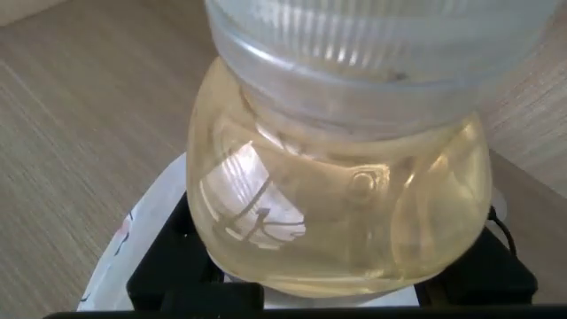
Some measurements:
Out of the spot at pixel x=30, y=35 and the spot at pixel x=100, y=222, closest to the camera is the spot at pixel x=100, y=222.
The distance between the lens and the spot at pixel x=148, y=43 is 37.4 centimeters.
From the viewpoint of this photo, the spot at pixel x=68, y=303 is 22.9 centimeters away.
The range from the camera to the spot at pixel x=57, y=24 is 36.9 centimeters.
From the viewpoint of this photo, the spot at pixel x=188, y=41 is 38.6 centimeters away.
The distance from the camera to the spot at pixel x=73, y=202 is 26.7 centimeters.
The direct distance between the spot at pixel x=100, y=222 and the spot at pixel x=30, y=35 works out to 27.3 centimeters.
